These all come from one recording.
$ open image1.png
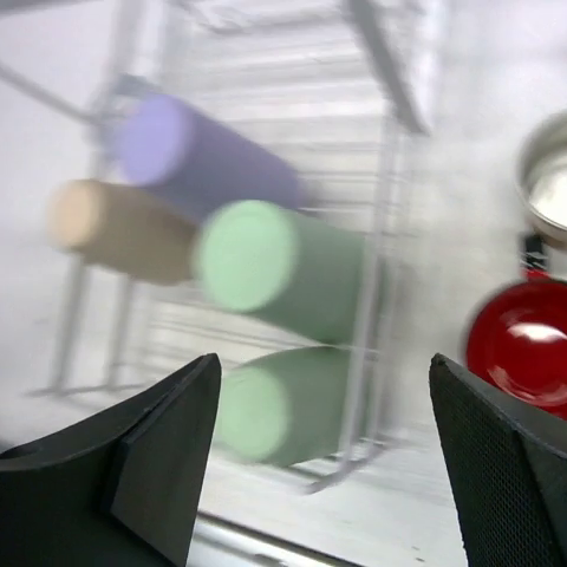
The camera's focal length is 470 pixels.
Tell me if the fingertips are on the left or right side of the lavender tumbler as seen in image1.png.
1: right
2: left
1
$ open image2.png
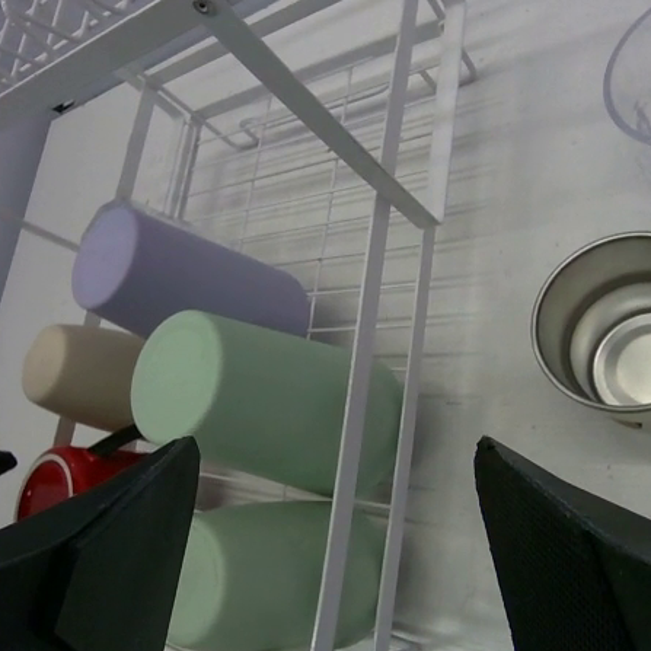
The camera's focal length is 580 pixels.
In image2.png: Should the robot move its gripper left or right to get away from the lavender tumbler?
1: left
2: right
2
